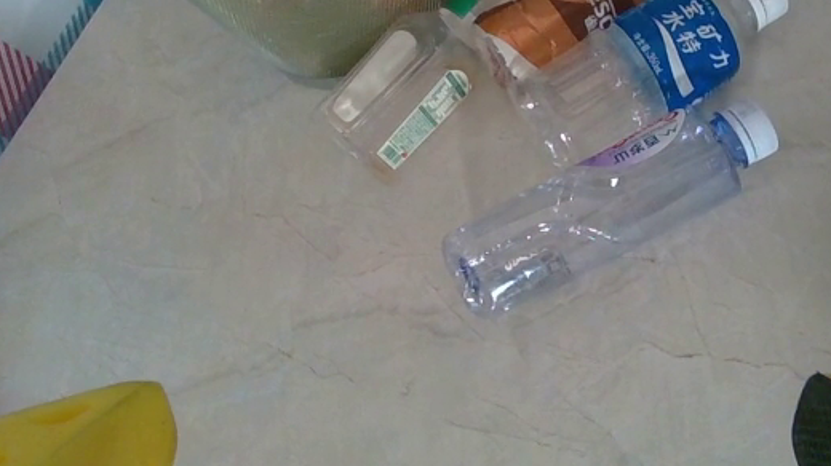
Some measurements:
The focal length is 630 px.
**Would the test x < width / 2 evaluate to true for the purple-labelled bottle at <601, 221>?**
no

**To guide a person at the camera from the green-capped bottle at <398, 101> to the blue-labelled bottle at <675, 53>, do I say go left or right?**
right

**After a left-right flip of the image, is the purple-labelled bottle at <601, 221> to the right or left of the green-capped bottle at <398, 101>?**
left

